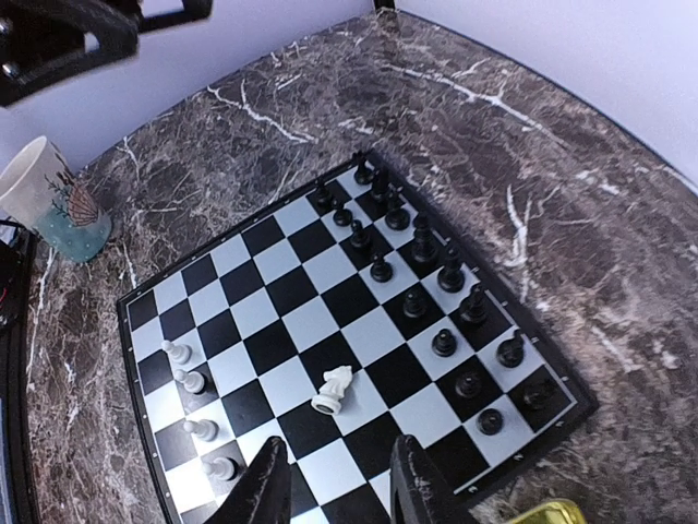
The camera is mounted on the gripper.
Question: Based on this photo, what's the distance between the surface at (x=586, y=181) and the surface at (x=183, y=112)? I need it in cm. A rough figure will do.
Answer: roughly 53 centimeters

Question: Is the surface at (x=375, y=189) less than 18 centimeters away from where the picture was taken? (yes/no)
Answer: no

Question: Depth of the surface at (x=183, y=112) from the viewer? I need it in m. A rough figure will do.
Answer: roughly 0.51 meters

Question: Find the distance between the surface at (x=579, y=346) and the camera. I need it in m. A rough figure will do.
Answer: roughly 0.21 meters

